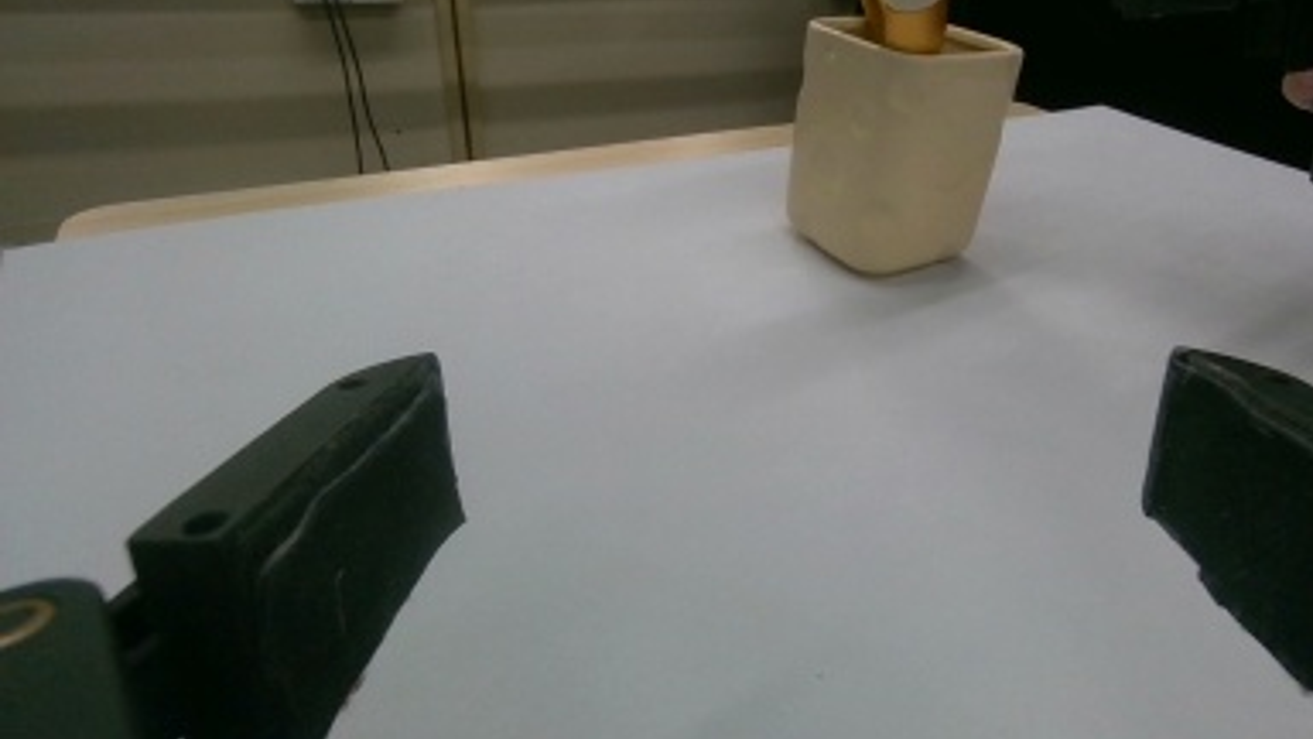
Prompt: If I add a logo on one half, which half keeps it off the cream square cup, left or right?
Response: Left

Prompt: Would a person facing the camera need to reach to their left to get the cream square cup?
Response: Yes

